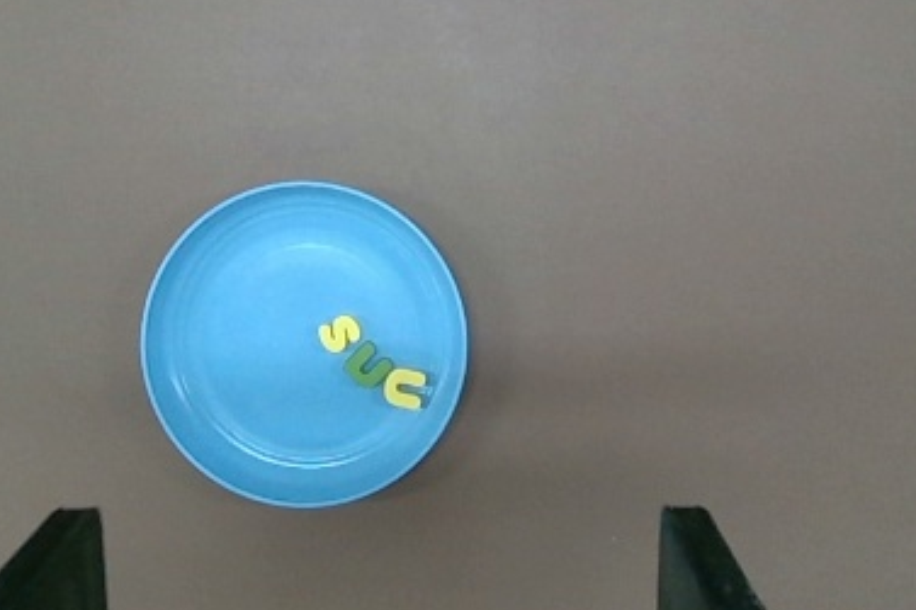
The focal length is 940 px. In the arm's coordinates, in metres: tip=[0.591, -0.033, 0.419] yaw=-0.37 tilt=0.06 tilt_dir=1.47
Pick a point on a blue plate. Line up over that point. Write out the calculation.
Blue plate: at (244, 356)
Where the gripper would land: (440, 256)
Gap right in the picture ≈ -0.124 m
Gap up in the picture ≈ -0.062 m
Picture right, in the arm's axes = (cos(yaw), sin(yaw)) = (cos(-0.37), sin(-0.37)) = (0.932, -0.362)
Picture up, in the arm's axes = (-sin(yaw), cos(yaw)) = (0.362, 0.932)
Move = gap right × picture right + gap up × picture up = -0.124 × (0.932, -0.362) + (-0.062) × (0.362, 0.932) = (-0.138, -0.013) m
Goal = tip + move = (0.591, -0.033) + (-0.138, -0.013) = (0.453, -0.046) m
Distance to move = √((-0.138)² + (-0.013)²) = 0.139 m
Lined up to begin with (within 0.02 m)? 0.139 ≥ 0.02, so no
